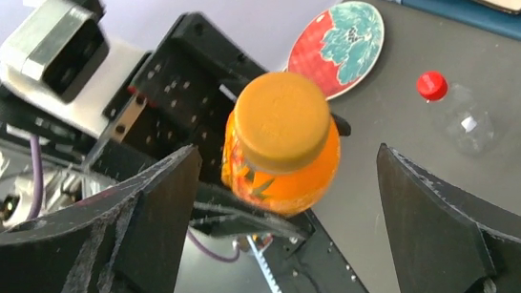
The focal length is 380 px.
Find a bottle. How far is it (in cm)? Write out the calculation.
Position in the image: (457, 115)
Edges: (435, 126), (472, 97)
Span in the image = √((472 − 435)² + (126 − 97)²) = 47 px
Physical span ≈ 5.4 cm
Distance from the camera = focal length × physical span ÷ span in the image = 380 × 5.4 ÷ 47 = 43.7 cm
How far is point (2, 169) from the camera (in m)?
0.691
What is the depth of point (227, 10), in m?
0.766
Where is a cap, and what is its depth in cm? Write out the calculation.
Position in the image: (432, 87)
Edges: (422, 75), (443, 96)
Span in the image = √((443 − 422)² + (96 − 75)²) = 30 px
Physical span ≈ 3.2 cm
Distance from the camera = focal length × physical span ÷ span in the image = 380 × 3.2 ÷ 30 = 40.5 cm
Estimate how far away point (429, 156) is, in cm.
52.8
